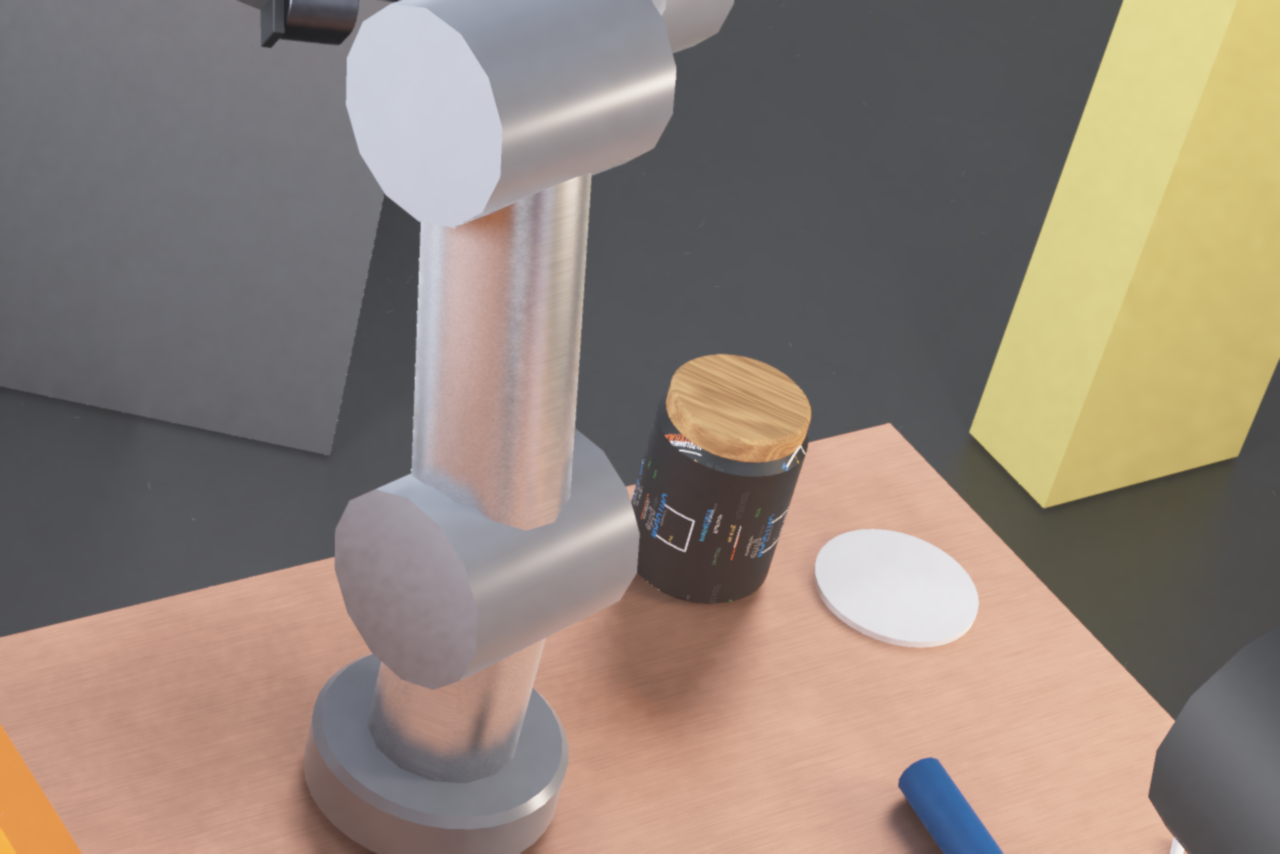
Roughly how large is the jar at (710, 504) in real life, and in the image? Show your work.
True size ≈ 13.1 cm
Edge pixels: (683, 599), (752, 359)
Apparent size = √((752 − 683)² + (599 − 359)²) = 250 px
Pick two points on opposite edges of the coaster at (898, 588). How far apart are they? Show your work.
True size ≈ 9.0 cm
Edge pixels: (816, 561), (975, 614)
Apparent size = √((975 − 816)² + (614 − 561)²) = 168 px
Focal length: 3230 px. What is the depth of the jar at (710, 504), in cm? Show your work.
Distance from the camera = focal length × true size ÷ apparent size = 3230 × 13.1 ÷ 250 = 169.3 cm
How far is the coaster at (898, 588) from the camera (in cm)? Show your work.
Distance from the camera = focal length × true size ÷ apparent size = 3230 × 9.0 ÷ 168 = 173.0 cm
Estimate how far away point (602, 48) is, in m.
1.338
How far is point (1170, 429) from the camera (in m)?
2.966
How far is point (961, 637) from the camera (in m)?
1.739
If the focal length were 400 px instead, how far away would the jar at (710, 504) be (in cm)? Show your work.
Distance from the camera = focal length × true size ÷ apparent size = 400 × 13.1 ÷ 250 = 21.0 cm
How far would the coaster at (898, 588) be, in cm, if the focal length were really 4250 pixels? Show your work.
Distance from the camera = focal length × true size ÷ apparent size = 4250 × 9.0 ÷ 168 = 227.7 cm
